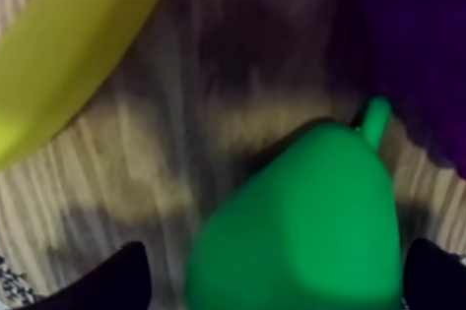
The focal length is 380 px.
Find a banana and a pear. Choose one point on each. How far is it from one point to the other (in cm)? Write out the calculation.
Banana: pixel (32, 84), depth ~ 8.4 cm
Pear: pixel (308, 292), depth ~ 9.9 cm
Difference across the image ~ 9.3 cm
Depth difference = 9.9 - 8.4 = 1.5 cm
Distance = sqrt(difference across the image**2 + depth difference**2) = sqrt(9.3**2 + 1.5**2) = 9.4 cm
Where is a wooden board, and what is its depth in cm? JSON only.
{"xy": [173, 144], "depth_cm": 13.7}
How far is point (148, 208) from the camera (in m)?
0.15
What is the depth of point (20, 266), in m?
0.15
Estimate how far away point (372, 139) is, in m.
0.12
